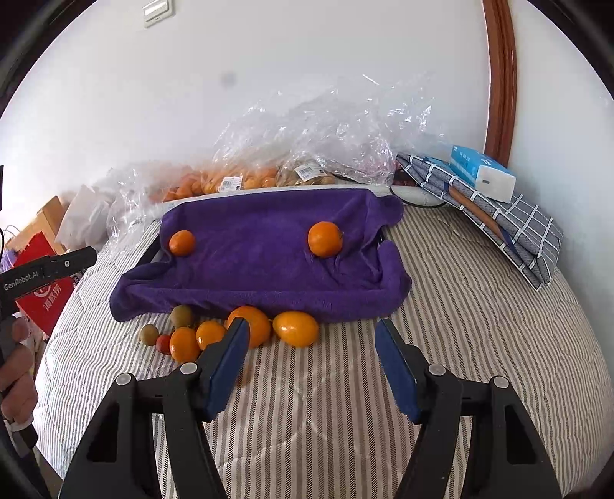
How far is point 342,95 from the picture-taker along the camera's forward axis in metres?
0.347

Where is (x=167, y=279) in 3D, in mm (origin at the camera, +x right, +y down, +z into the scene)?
(-197, 25, 279)

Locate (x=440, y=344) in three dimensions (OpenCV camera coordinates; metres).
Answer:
(0.123, 0.079, 0.192)

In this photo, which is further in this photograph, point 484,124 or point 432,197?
point 484,124

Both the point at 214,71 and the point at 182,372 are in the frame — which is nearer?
the point at 182,372

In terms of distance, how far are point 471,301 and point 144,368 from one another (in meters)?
0.372

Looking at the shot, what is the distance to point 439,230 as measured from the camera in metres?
0.322

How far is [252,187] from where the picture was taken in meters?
0.414

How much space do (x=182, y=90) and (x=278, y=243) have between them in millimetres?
445

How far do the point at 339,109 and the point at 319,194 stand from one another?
0.182m

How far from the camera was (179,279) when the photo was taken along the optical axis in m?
0.277

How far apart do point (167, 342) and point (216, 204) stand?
0.820 feet

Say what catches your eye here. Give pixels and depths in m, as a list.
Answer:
- larger orange (325, 239): 0.265 m
- blue tissue pack (482, 177): 0.305 m
- glossy yellow-orange oval fruit (296, 328): 0.196 m
- folded checked cloth (510, 227): 0.229 m
- striped bed (480, 307): 0.214 m
- small orange (181, 243): 0.301 m

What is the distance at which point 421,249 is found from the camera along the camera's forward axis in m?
0.293

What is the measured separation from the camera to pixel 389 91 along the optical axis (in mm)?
297

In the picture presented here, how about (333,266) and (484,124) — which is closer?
(333,266)

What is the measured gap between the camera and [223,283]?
0.885 ft

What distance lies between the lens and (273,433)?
0.149 metres
